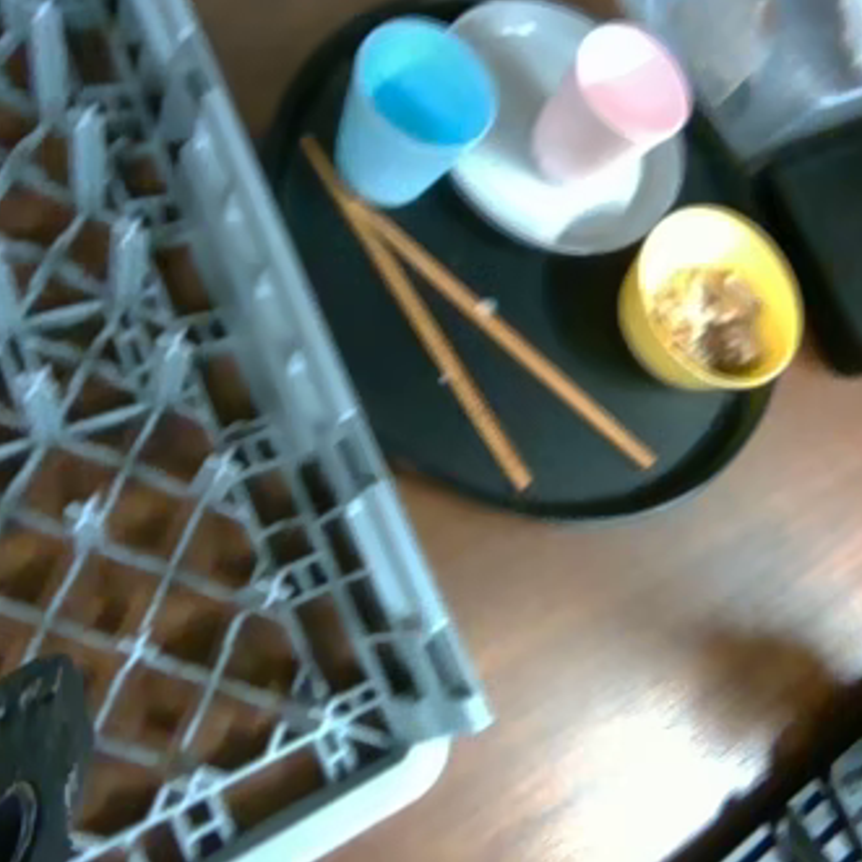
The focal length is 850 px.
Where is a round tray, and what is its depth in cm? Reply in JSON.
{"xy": [548, 290], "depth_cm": 53.5}
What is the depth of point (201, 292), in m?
0.446
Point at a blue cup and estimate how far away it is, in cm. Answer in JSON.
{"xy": [423, 89], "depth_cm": 45.9}
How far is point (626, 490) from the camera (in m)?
0.515
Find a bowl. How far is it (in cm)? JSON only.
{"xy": [704, 238], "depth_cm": 56.3}
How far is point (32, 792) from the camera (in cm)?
8.5
